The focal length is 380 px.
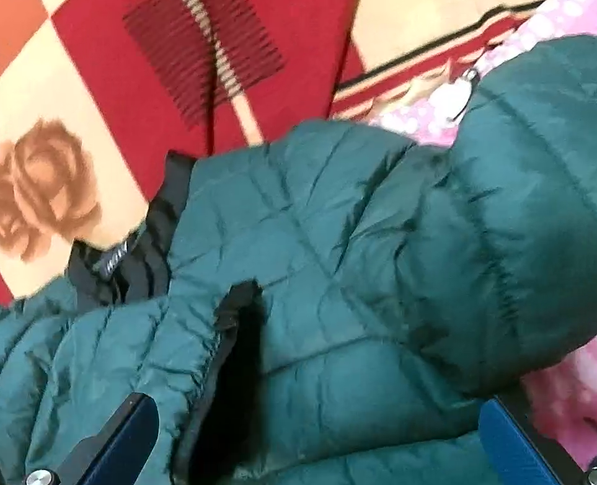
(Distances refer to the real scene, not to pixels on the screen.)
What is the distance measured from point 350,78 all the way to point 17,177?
0.37 m

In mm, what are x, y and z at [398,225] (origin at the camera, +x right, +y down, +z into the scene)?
(48, -9, 180)

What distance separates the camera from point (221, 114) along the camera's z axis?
12.37 inches

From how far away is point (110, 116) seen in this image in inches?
12.71

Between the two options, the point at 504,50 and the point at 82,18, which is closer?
the point at 504,50

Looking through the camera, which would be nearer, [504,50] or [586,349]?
[586,349]

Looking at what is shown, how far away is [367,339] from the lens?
0.516ft

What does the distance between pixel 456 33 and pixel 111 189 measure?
0.34m

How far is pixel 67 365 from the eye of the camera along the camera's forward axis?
0.21m

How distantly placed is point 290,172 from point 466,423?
185mm

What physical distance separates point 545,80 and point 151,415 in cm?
22.4

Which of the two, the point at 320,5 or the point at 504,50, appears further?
the point at 320,5

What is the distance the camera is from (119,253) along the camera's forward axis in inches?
11.98

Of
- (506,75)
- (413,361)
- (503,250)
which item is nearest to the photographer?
(503,250)

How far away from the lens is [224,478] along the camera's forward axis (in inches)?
5.58

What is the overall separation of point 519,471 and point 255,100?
30.9 cm

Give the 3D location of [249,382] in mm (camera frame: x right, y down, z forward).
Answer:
(-24, 66, 173)

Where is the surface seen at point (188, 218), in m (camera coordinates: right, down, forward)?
(-0.083, -0.019, 0.281)

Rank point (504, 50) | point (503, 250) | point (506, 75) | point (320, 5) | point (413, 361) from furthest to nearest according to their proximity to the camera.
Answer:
point (320, 5), point (504, 50), point (506, 75), point (413, 361), point (503, 250)

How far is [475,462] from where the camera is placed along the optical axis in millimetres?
105

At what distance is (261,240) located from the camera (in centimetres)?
23.5

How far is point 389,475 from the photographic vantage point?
116 millimetres

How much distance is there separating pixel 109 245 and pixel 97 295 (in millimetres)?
94
